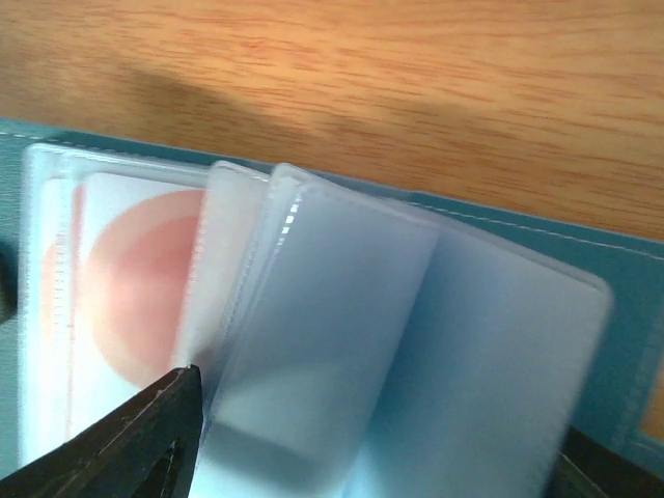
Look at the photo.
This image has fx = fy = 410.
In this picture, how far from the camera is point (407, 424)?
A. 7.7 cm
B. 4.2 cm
A. 7.7 cm
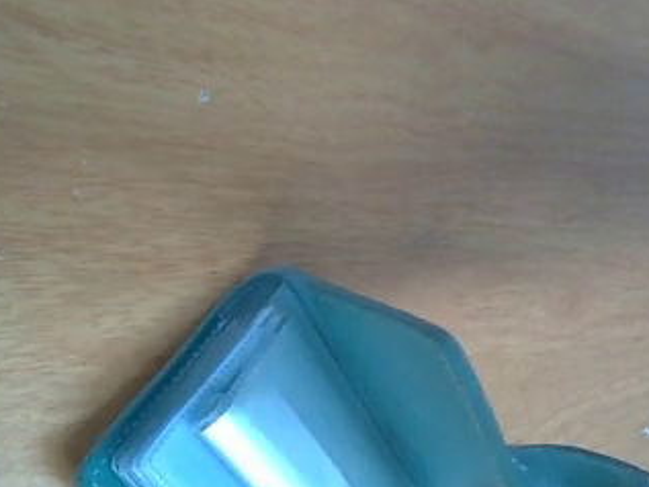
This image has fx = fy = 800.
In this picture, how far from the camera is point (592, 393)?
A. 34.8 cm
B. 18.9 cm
A. 34.8 cm
